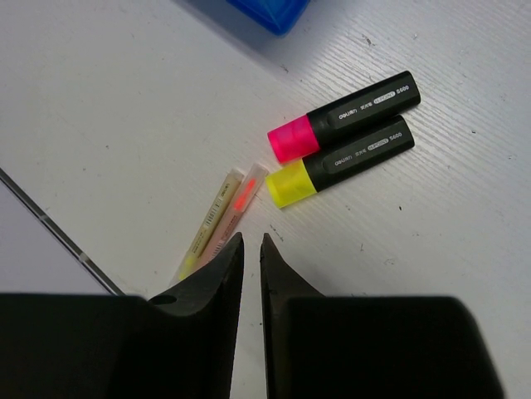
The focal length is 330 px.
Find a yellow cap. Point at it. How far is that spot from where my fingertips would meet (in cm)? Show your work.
Where the fingertips would meet: at (251, 240), depth: about 14.9 cm
Yellow cap: at (290, 184), depth: about 23.3 cm
Forward = object depth - fingertip depth = 23.3 - 14.9 = 8.4 cm
Right of the fingertips: about 2.4 cm
Down from the fingertips: about -3.0 cm
Distance = sqrt(forward^2 + right^2 + down^2) = sqrt(8.4^2 + 2.4^2 + (-3.0)^2) = 9.2 cm
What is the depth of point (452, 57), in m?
0.212
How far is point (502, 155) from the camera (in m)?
0.207
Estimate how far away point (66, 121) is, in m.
0.312
